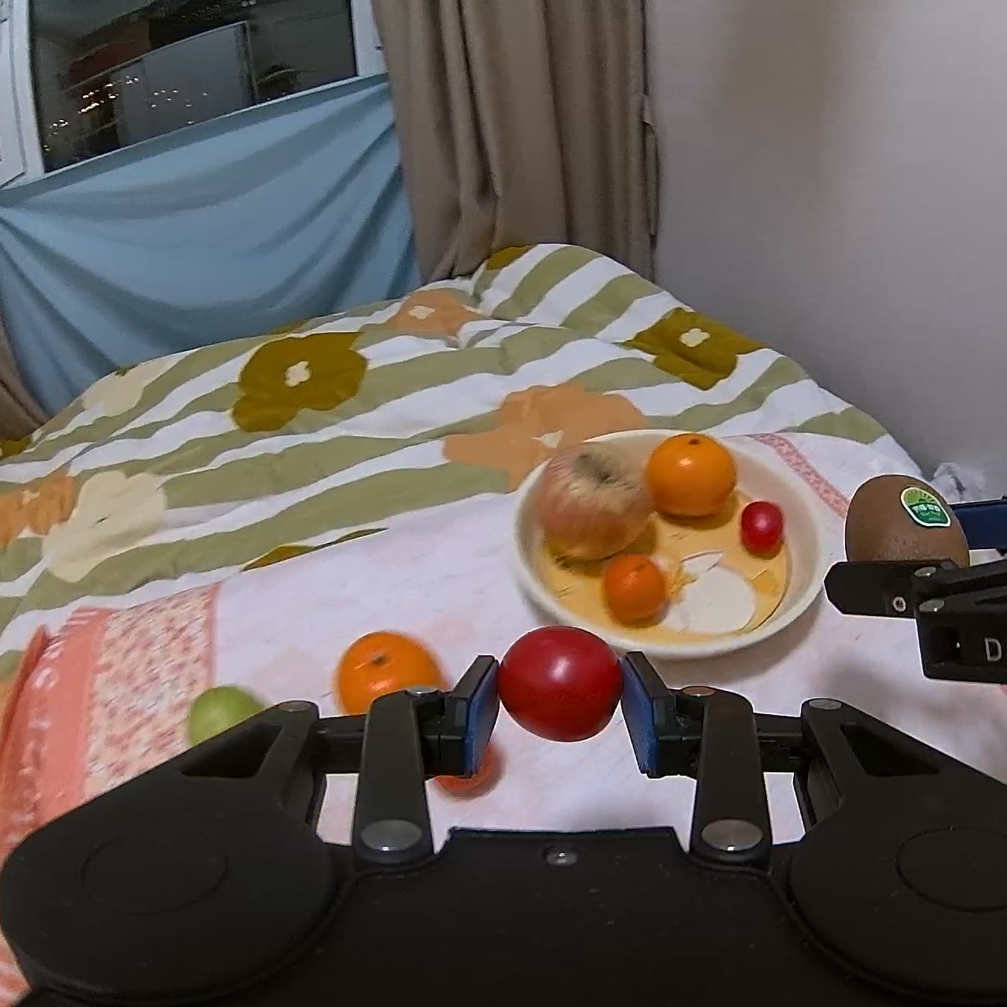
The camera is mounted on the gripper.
After a 180-degree roll of the camera about its lens axis, is the red cherry tomato located at (560,676) pictured to the right or left of the small red tomato located at (762,522)?
right
If I put my fingers on the right side of the small red tomato located at (762,522), from the camera's view, are they between the small red tomato located at (762,522) and the red cherry tomato located at (560,676)?
no
If a torch held at the camera lights two identical objects, which ends up lit more strongly, the small red tomato located at (762,522) or the red cherry tomato located at (560,676)?
the red cherry tomato
With only the camera's flash lighting them and equally reflective surfaces, which should I tell someone will look dimmer, the red cherry tomato located at (560,676) or the small red tomato located at (762,522)?
the small red tomato
